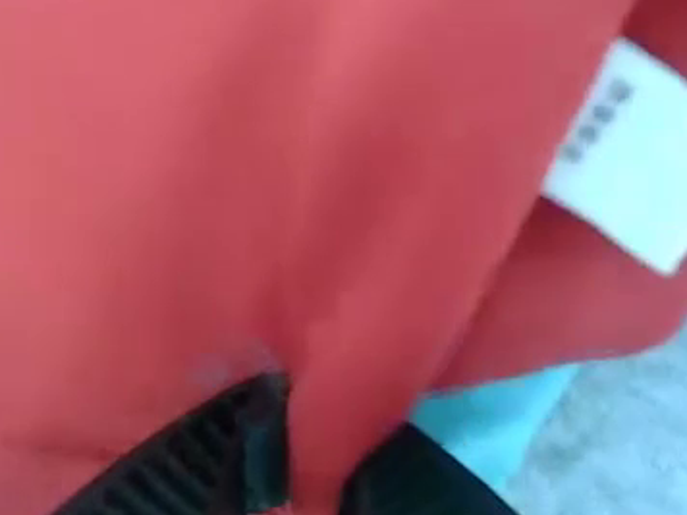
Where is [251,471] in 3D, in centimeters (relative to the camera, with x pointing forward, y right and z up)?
(11.8, -1.2, -2.9)

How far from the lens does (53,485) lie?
154 millimetres

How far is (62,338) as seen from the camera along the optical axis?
0.475ft

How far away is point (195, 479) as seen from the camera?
108mm

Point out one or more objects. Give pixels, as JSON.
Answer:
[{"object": "teal shirt", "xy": [494, 425]}, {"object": "red shirt", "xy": [205, 87]}, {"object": "white sewn-in label", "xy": [659, 155]}]

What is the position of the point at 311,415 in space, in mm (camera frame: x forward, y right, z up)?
(122, -4, -22)

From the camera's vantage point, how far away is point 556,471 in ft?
0.559

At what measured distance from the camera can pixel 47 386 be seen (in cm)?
14.9

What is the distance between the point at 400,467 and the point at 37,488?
0.075m

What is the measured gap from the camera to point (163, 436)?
11.4 centimetres

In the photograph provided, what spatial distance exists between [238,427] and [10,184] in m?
0.052

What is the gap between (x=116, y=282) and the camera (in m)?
0.141

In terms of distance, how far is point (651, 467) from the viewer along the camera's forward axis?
0.552 feet
